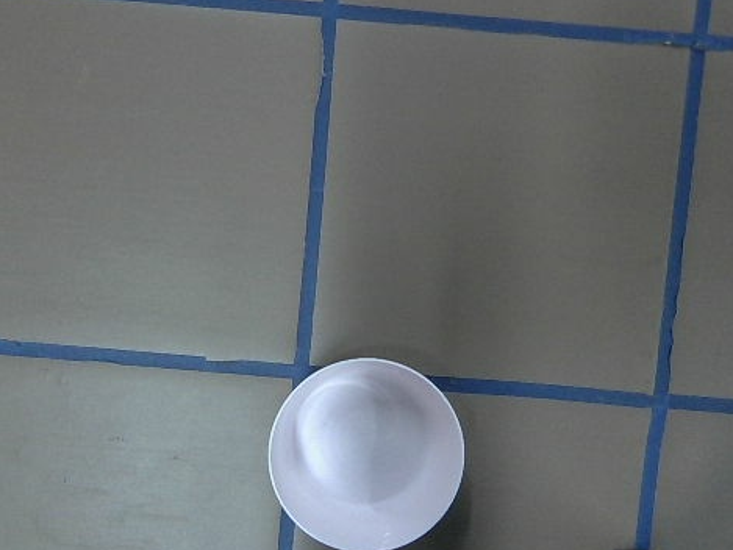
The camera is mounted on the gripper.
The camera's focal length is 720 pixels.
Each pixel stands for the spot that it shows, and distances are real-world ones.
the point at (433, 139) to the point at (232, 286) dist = 166 millimetres
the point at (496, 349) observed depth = 490 millimetres
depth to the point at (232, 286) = 482 millimetres
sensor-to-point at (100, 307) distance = 477 millimetres
